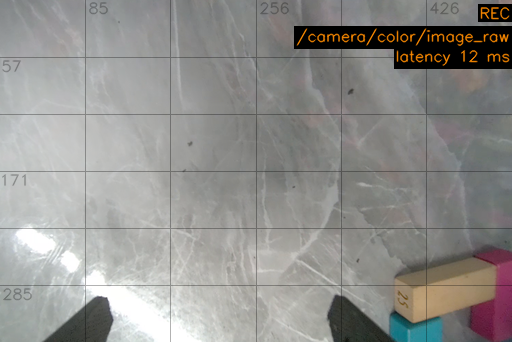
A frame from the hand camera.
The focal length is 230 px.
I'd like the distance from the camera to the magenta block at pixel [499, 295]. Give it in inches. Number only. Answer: 6.7
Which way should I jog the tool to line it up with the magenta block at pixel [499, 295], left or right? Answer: right
